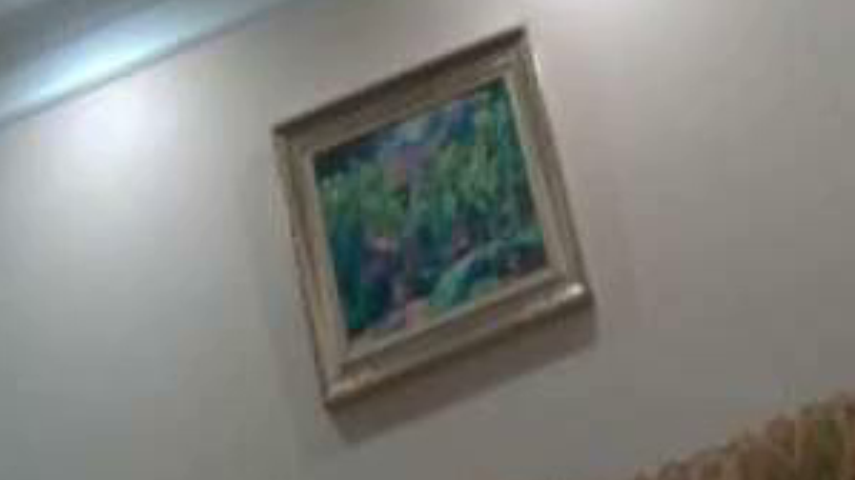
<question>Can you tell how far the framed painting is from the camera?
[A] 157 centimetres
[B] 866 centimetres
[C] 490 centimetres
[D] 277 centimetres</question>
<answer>D</answer>
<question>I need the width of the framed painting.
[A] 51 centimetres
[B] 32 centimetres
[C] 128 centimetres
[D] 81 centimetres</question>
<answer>D</answer>
